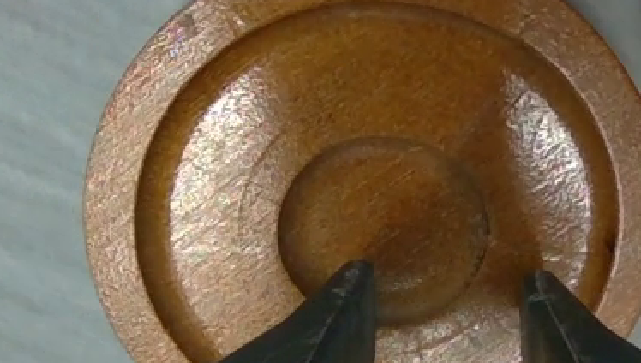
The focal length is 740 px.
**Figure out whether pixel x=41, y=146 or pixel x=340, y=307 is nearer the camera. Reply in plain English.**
That's pixel x=340, y=307.

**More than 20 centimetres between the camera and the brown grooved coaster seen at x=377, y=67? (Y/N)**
N

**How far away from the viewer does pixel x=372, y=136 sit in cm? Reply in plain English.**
The camera is 13.8 centimetres from pixel x=372, y=136.

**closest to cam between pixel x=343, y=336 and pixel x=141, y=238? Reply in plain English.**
Pixel x=343, y=336, by the look of it.

